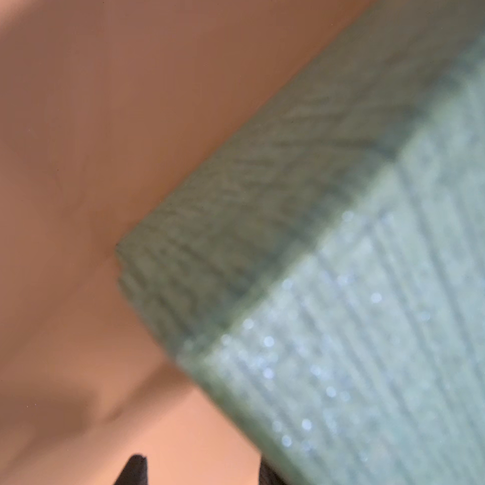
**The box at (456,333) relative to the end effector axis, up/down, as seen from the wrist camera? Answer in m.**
To bring the jaws onto the box at (456,333) vertically in the wrist view, the gripper should travel 0.058 metres up.

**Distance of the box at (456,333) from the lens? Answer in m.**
The distance between the lens and the box at (456,333) is 0.053 metres.

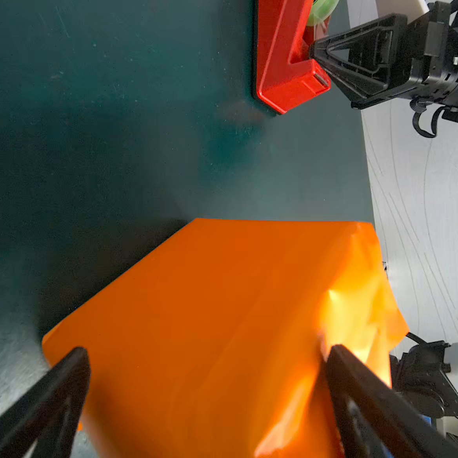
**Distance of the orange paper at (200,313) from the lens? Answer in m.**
The distance between the lens and the orange paper is 0.116 metres.

